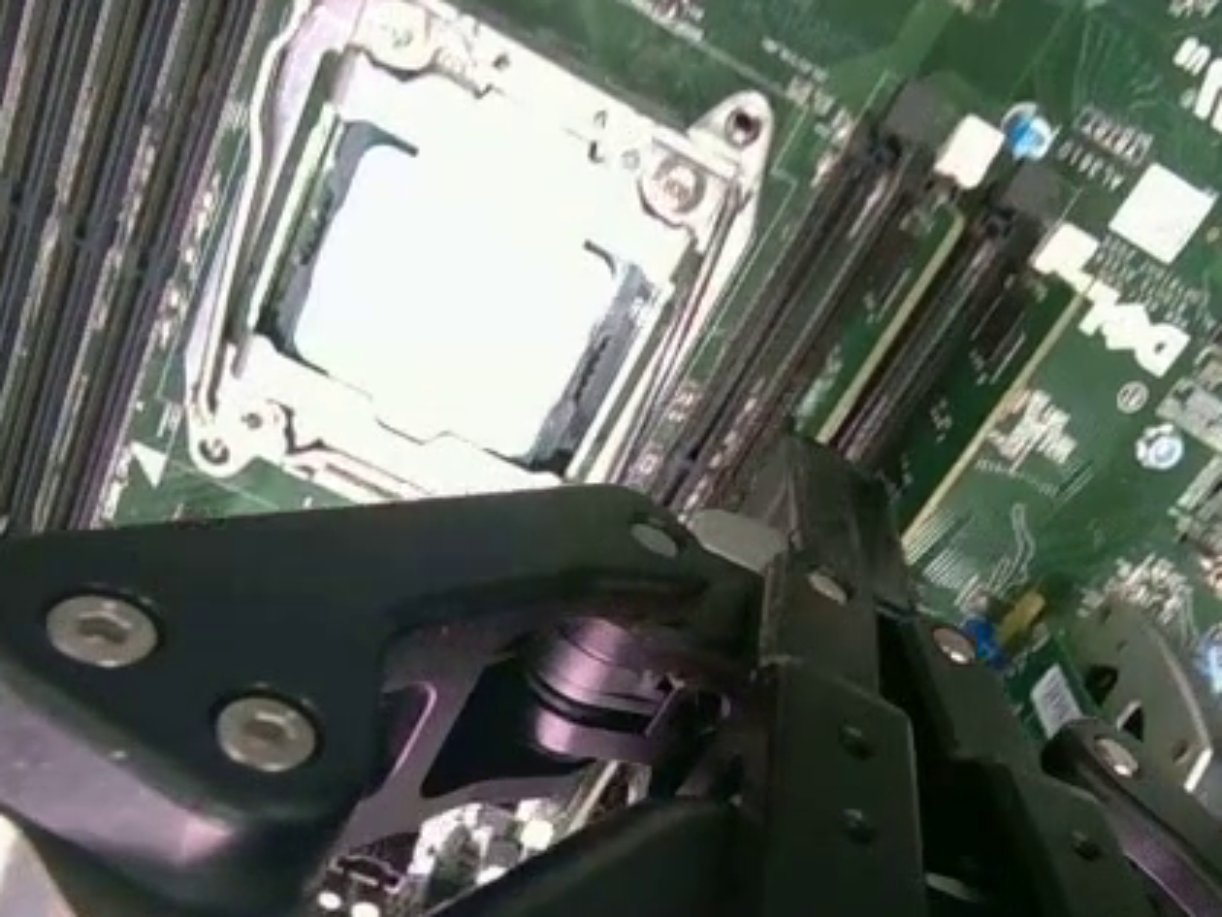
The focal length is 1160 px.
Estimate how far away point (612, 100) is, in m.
0.17
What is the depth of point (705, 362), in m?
0.20
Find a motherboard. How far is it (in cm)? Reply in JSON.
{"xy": [1205, 228], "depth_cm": 18.9}
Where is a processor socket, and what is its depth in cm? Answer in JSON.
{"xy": [475, 257], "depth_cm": 18.4}
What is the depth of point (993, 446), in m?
0.21
